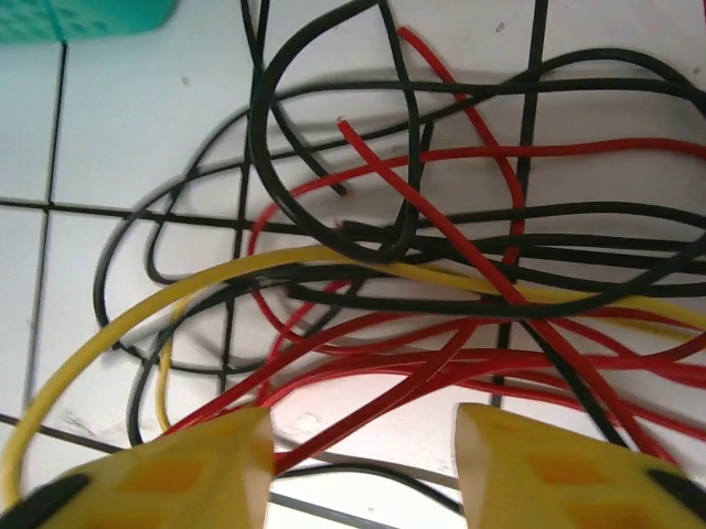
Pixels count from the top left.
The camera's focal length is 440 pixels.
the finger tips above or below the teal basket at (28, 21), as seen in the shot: below
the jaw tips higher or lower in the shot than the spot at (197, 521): higher
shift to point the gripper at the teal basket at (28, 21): 0.124 metres to the left and 0.083 metres up
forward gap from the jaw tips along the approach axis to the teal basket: 0.118 metres
